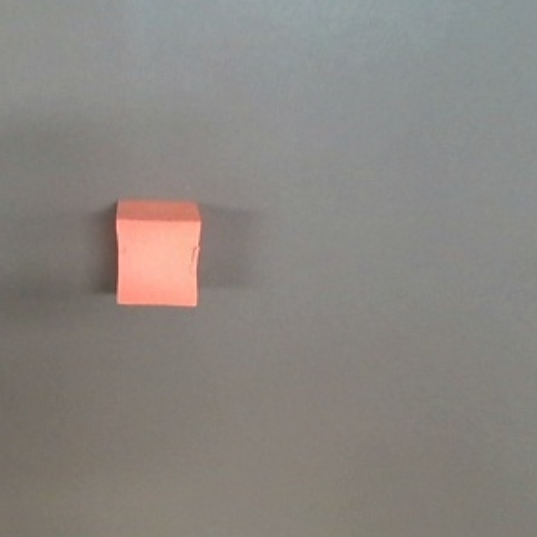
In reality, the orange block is 56 millimetres wide.
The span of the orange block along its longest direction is 83 millimetres.
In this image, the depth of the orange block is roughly 497 millimetres.
